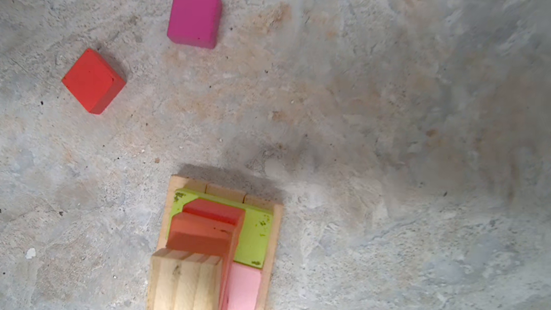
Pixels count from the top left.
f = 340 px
Were the photo reflected across its vertical midline, where would the red cube at 90,80 end up, right or left? right
Say someone nudges the red cube at 90,80 straight away from the middle of the picture. Would it slide right or left? left
If the image is revealed gradually from the bottom up, which of the red cube at 90,80 or the magenta cube at 196,12 appears last? the magenta cube
